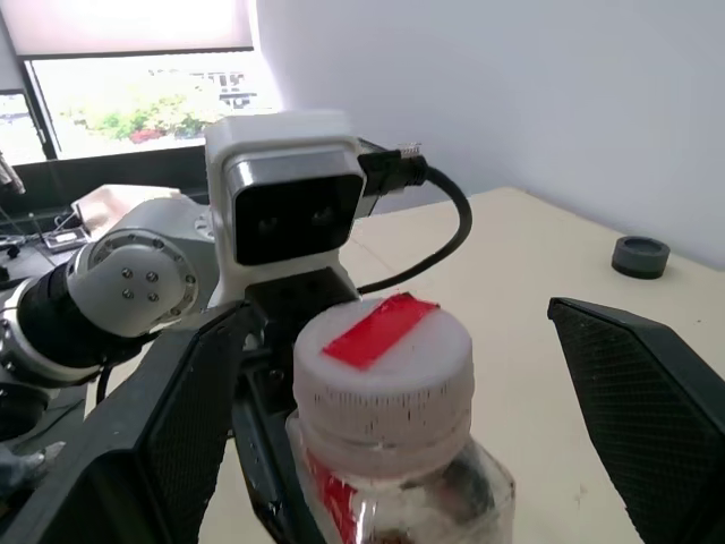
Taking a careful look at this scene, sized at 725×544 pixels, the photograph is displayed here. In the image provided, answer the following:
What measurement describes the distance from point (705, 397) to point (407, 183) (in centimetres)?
11.1

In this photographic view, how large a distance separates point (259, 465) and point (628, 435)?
0.091 metres

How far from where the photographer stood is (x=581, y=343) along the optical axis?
91 millimetres

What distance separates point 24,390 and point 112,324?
87 mm

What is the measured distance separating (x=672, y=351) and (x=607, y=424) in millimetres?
19

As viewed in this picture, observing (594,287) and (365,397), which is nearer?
(365,397)

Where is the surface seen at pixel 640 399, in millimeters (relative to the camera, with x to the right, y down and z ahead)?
(46, 21, 72)

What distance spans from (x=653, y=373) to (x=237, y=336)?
0.074 meters

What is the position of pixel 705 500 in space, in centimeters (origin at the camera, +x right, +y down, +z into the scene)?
(4.8, 3.2, 6.1)

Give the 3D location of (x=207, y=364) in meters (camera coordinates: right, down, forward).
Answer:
(-0.025, 0.016, 0.076)

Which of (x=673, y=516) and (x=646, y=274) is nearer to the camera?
(x=673, y=516)

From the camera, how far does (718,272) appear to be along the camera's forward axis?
0.561 meters

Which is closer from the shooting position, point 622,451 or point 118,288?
point 622,451

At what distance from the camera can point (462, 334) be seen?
9.8 cm

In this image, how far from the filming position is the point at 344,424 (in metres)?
0.086

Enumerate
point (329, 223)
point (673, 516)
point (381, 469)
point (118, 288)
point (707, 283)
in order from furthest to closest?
point (707, 283) > point (118, 288) > point (329, 223) > point (381, 469) > point (673, 516)

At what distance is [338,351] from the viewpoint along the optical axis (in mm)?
93

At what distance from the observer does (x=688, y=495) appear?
2.45 inches

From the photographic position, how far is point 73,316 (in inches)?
9.32

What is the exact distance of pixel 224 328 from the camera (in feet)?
0.278

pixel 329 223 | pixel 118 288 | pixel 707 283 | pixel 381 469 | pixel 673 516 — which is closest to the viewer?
pixel 673 516

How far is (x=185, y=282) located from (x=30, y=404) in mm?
138

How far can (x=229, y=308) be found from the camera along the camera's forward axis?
91 millimetres
